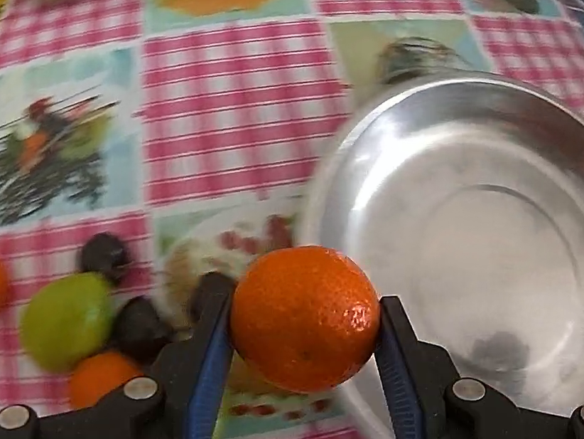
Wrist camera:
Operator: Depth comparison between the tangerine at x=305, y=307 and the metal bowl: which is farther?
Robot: metal bowl
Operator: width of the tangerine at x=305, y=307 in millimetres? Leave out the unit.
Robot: 37
